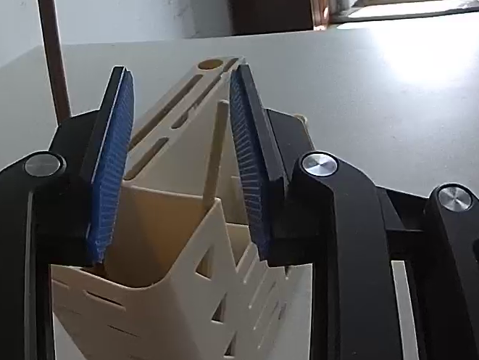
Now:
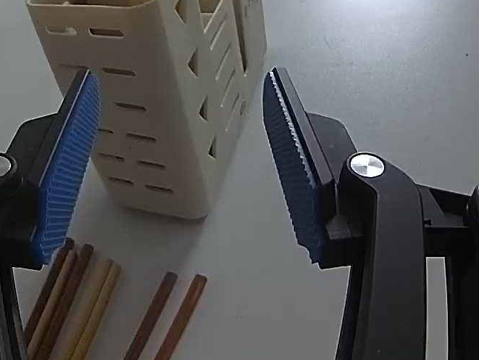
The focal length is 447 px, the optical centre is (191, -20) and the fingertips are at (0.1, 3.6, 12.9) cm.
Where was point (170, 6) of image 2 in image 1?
[189, 272]
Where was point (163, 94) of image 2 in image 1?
[177, 350]
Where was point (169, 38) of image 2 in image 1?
[185, 308]
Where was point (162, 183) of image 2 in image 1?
out of view
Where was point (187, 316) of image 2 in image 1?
out of view
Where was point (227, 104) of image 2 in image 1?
[261, 323]
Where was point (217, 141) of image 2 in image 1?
out of view
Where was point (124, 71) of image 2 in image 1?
[132, 333]
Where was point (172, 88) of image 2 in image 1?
[187, 345]
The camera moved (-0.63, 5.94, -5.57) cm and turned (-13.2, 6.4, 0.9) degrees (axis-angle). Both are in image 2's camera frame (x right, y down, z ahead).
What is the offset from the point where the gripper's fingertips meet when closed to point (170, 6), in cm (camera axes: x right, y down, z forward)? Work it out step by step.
Match in image 1: (189, 272)
Lens distortion: too large to triangulate
Depth ≈ 21.1 cm
Right of the camera = (x - centre x) × depth / focal length = (170 - 191) × 21.1 / 447 = -1.0 cm
Down from the camera = (y - centre y) × depth / focal length = (6 - (-20)) × 21.1 / 447 = 1.2 cm
From the fingertips = (right, down, depth) - fingertips = (-1.0, 1.2, 21.1) - (0.1, 3.6, 12.9) = (-1.1, -2.4, 8.2) cm
Is that point where the fingertips would close? no
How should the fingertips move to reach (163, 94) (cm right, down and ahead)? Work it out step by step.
Match in image 1: (177, 350)
Lens distortion: too large to triangulate
Depth ≈ 21.3 cm
Right of the camera ≈ -1.4 cm
Down from the camera ≈ 5.6 cm
From the fingertips = (right, down, depth) - fingertips = (-1.4, 5.6, 21.3) - (0.1, 3.6, 12.9) = (-1.5, 2.0, 8.4) cm
Is that point where the fingertips would close? no
